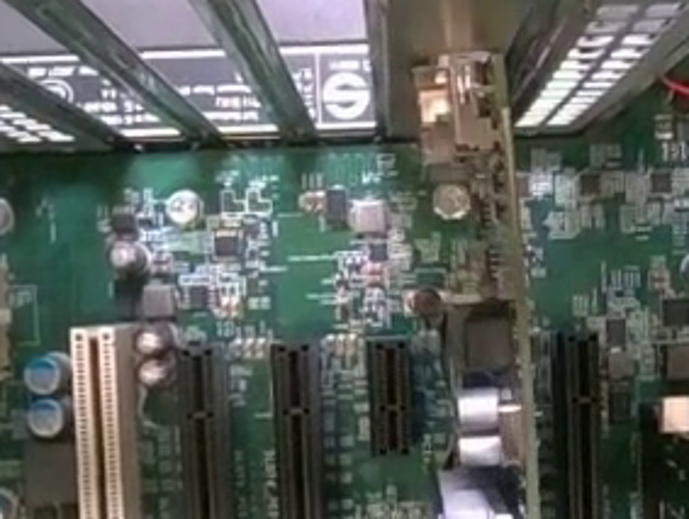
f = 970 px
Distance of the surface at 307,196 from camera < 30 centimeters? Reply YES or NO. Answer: YES
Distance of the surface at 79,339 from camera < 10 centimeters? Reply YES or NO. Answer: NO
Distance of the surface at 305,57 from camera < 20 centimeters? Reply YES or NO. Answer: YES
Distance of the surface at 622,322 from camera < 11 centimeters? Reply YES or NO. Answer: NO
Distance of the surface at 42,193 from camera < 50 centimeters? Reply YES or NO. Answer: YES
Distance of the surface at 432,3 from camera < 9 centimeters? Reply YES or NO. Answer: NO
